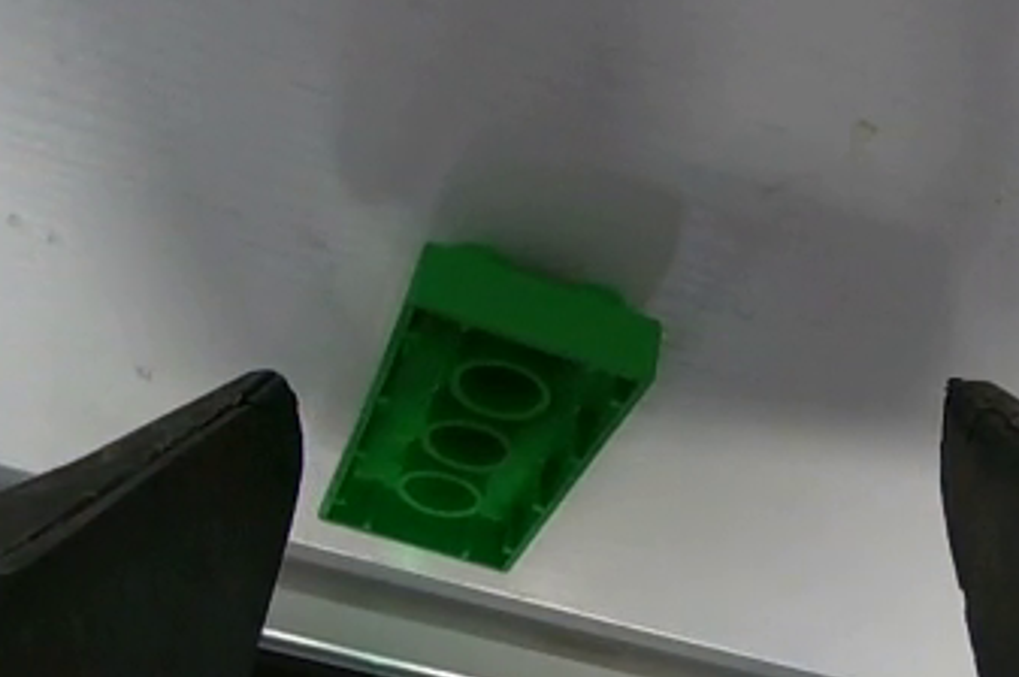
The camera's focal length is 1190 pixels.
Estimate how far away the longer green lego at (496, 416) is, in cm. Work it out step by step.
Actual size ≈ 3.1 cm
Opposite edges: (379, 370), (593, 454)
Size in the image = √((593 − 379)² + (454 − 370)²) = 230 px
Depth = focal length × actual size / size in the image = 1190 × 3.1 / 230 = 16.0 cm
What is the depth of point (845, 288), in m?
0.15
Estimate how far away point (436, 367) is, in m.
0.16
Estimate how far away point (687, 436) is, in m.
0.18
